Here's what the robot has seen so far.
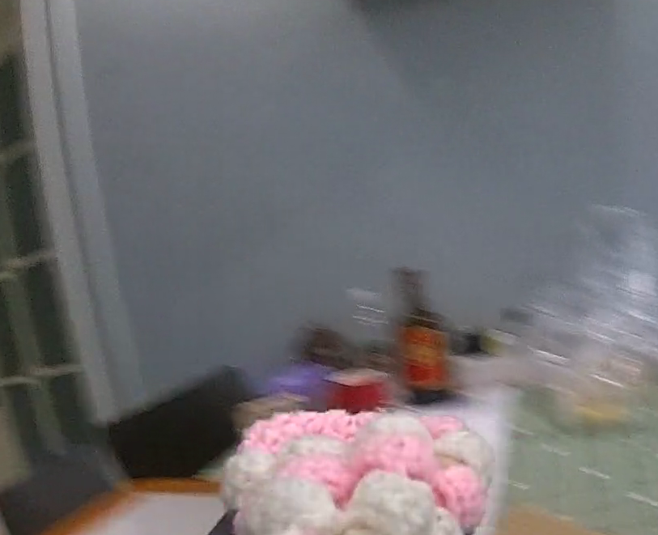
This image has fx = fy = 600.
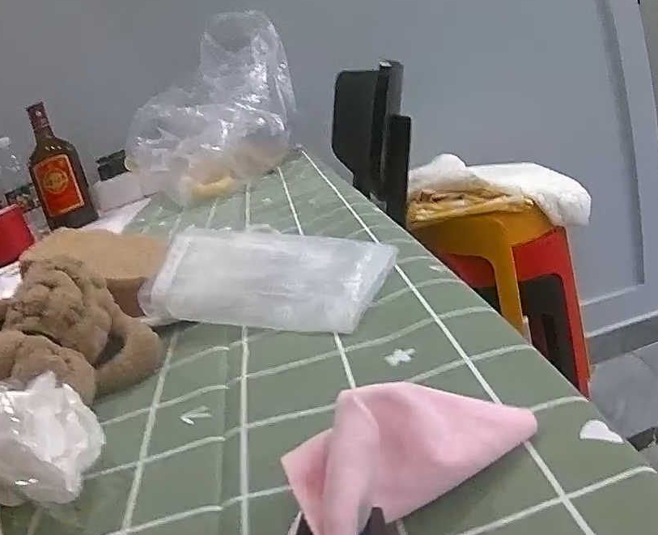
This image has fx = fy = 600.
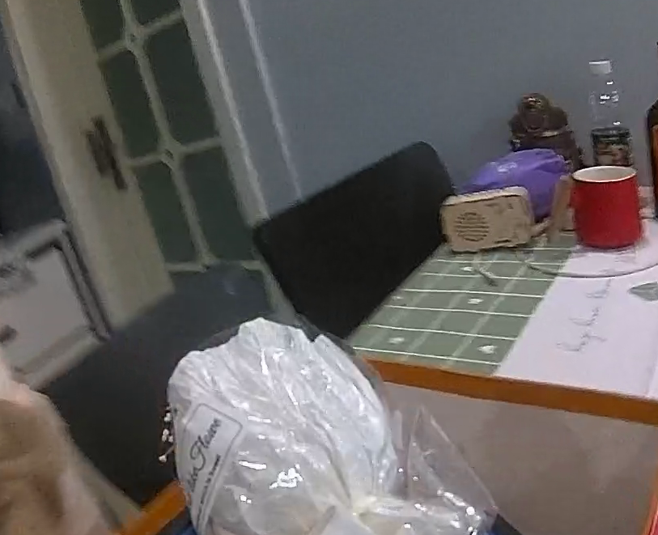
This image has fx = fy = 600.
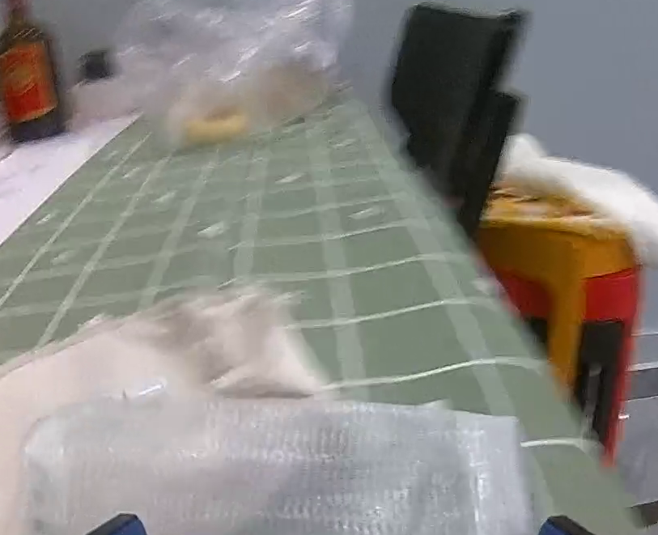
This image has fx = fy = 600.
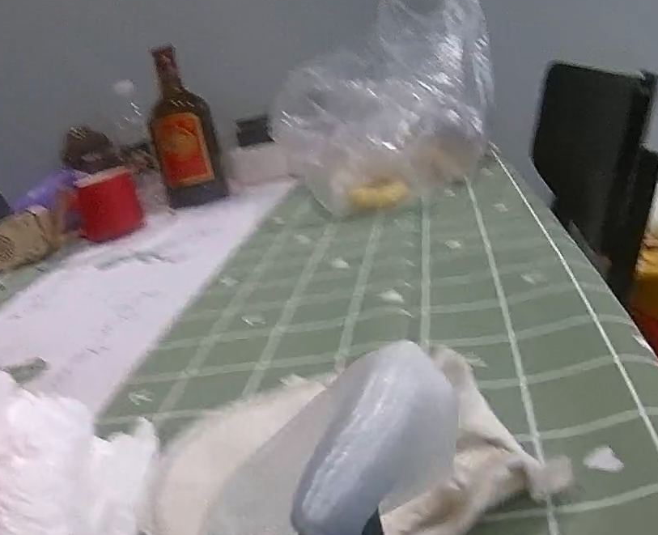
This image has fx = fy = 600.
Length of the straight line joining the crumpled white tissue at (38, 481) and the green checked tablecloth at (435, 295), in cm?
roughly 27.6 cm
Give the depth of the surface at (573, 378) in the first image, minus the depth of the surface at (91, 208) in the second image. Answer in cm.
-28.6 cm
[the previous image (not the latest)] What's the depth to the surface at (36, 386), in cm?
roughly 21.8 cm
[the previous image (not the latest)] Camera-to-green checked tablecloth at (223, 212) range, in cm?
roughly 40.7 cm
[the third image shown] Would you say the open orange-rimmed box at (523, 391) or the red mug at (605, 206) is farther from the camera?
the red mug
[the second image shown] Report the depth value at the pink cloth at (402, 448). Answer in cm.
roughly 15.0 cm
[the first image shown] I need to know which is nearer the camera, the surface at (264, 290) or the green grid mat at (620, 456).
the green grid mat at (620, 456)
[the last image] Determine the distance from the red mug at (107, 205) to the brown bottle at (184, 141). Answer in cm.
roughly 15.2 cm
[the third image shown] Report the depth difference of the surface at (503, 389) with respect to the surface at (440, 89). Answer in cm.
roughly -73.7 cm
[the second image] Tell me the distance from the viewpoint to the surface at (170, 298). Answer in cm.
roughly 36.5 cm
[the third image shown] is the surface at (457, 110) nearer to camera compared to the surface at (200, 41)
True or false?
true
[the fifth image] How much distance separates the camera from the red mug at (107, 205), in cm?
roughly 80.0 cm
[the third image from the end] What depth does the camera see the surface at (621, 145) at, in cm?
roughly 80.8 cm
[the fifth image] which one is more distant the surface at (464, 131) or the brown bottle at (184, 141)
the brown bottle at (184, 141)
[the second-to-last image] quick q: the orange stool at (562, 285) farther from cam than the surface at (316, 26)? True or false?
true
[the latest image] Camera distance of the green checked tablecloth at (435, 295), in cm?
roughly 40.2 cm
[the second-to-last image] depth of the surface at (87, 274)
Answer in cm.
roughly 33.6 cm
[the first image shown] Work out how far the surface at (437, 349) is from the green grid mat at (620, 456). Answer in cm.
roughly 45.6 cm
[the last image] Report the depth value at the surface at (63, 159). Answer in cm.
roughly 100.1 cm
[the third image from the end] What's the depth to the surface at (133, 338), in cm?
roughly 51.8 cm
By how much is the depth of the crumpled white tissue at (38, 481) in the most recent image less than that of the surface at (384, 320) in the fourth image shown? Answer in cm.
5.5 cm
